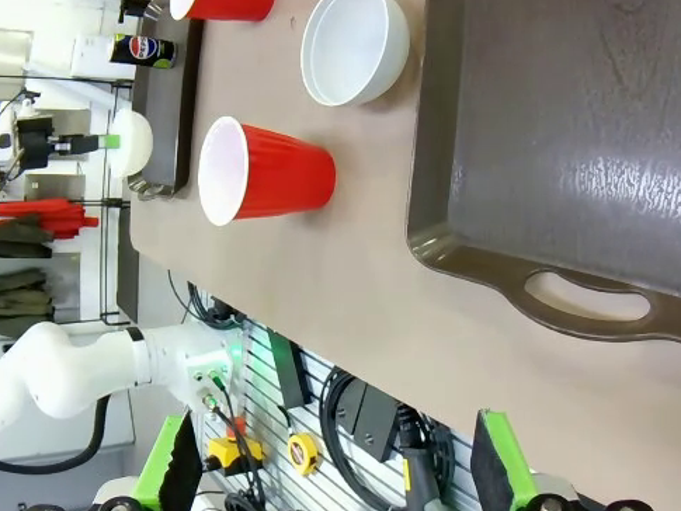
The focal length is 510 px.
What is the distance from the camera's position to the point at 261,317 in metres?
0.608

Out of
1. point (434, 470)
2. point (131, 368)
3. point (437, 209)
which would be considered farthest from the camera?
point (131, 368)

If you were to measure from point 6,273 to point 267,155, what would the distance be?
360.8 cm

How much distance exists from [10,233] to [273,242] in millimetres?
3291

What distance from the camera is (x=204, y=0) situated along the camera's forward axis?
0.519m

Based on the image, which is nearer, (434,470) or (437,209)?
(437,209)

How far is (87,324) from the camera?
3.631m

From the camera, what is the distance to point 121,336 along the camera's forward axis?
2.927 feet

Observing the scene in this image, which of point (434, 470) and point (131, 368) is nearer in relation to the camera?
point (434, 470)

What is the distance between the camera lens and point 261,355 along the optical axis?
2.919 ft

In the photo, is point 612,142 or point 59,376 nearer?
point 612,142

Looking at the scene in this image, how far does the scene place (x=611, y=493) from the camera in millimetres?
269

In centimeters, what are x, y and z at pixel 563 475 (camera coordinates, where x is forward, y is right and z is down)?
(29.8, 15.2, 14.6)

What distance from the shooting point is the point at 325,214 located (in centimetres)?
50.3

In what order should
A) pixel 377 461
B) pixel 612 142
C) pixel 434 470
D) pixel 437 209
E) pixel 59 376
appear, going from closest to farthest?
1. pixel 612 142
2. pixel 437 209
3. pixel 434 470
4. pixel 377 461
5. pixel 59 376

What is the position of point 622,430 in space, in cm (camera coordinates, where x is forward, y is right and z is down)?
(26.9, 17.6, 10.6)

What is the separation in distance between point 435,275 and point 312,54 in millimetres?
229

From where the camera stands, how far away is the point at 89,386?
2.585 feet

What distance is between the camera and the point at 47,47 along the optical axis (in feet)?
10.195

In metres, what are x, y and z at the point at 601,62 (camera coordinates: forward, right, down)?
(0.273, 0.163, -0.121)

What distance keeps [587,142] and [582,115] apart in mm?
18

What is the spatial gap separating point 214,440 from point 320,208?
615 millimetres

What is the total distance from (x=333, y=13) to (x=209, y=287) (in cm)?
43.7
